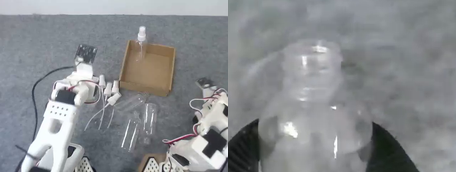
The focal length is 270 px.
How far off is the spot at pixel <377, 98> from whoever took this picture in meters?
0.122
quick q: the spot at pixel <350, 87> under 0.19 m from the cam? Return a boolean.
true
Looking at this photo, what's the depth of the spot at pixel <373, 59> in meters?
0.114
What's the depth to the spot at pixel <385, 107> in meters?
0.124
